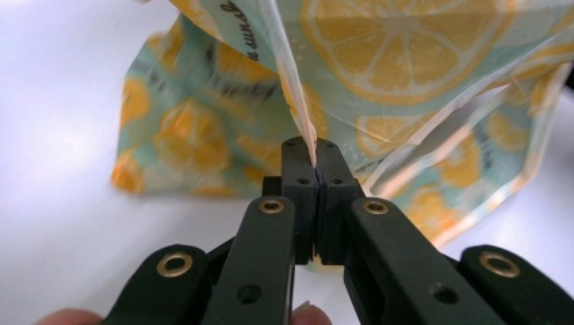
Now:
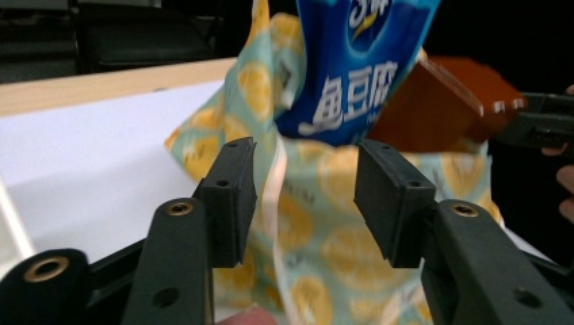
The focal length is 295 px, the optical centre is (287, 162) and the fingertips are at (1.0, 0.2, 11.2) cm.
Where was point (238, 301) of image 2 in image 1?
[206, 188]
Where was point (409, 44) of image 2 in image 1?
out of view
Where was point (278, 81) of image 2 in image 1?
out of view
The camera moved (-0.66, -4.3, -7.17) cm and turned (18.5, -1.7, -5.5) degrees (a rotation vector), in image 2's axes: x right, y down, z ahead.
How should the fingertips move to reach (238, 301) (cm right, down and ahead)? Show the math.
In image 1: (206, 188)
Lens distortion: small
Corrected for the turn = (206, 188) rotated by (-18.5, 1.7, 5.5) degrees = (202, 281)
Shift in x = 202 - 238 = -36 px
Pixels from centre = 202 - 287 = -85 px
Depth = (focal length · move right - pixels from centre · move ahead) / shift = (295 · (-0.66) - (-85) · (-7.17)) / (-36) = (-194.7 - 609.45) / (-36) = -804.15 / (-36) = 22.3 cm
Right of the camera = (x - centre x) · depth / focal length = (238 - 287) · 22.3 / 295 = -3.7 cm
Down from the camera = (y - centre y) · depth / focal length = (301 - 162) · 22.3 / 295 = 10.5 cm
From the fingertips = (right, down, depth) - fingertips = (-3.7, 10.5, 22.3) - (1.0, 0.2, 11.2) = (-4.7, 10.3, 11.1) cm
If I closed now, would that point be between the fingertips? no
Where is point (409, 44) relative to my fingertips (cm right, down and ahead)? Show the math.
In image 1: out of view, so can't triangulate
Depth by eye ≈ 24.9 cm
Right of the camera ≈ 10.4 cm
Down from the camera ≈ -10.1 cm
From the fingertips = (right, down, depth) - fingertips = (10.4, -10.1, 24.9) - (1.0, 0.2, 11.2) = (9.4, -10.3, 13.7) cm
If I closed now, would that point be between the fingertips? no
